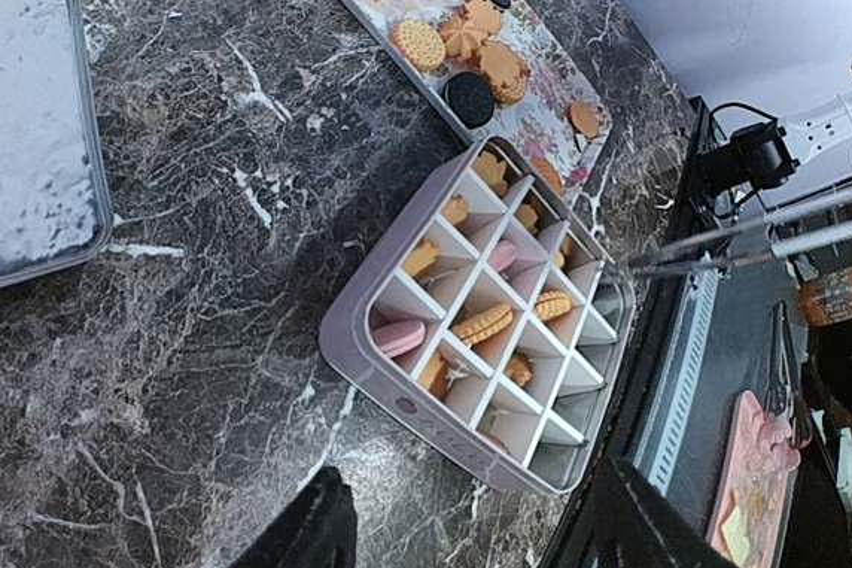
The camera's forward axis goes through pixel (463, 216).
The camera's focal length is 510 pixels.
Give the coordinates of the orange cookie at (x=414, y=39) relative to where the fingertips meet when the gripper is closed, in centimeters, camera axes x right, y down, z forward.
(-4.1, -19.3, 29.3)
